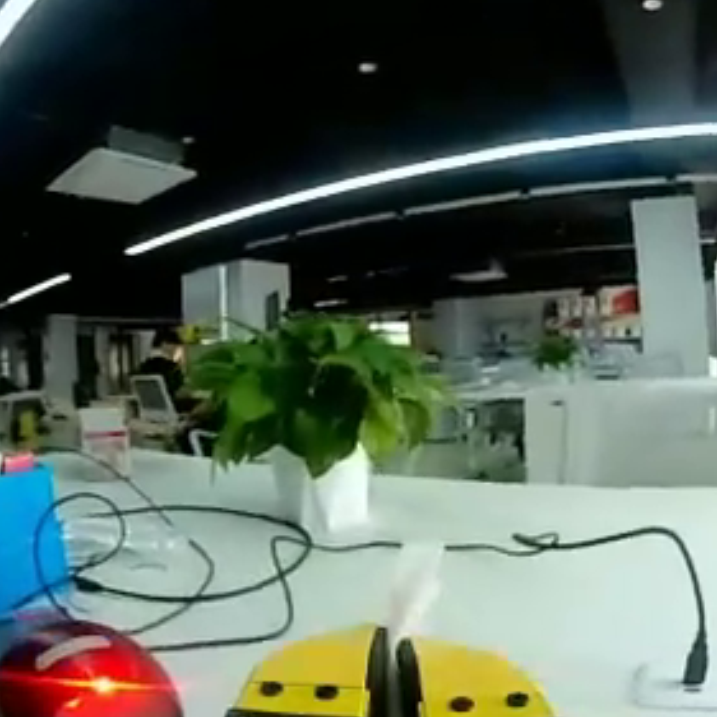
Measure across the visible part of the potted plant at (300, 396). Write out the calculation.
Real size ≈ 25.8 cm
Endpoints: (224, 342), (382, 455)
Apparent size = √((382 − 224)² + (455 − 342)²) = 194 px
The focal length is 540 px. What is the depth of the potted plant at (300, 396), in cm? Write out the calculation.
Distance from the camera = focal length × real size ÷ apparent size = 540 × 25.8 ÷ 194 = 71.8 cm
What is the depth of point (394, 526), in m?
0.750
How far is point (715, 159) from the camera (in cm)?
404.1
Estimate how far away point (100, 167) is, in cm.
323.5
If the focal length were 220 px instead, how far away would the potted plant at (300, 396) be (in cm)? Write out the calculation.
Distance from the camera = focal length × real size ÷ apparent size = 220 × 25.8 ÷ 194 = 29.3 cm
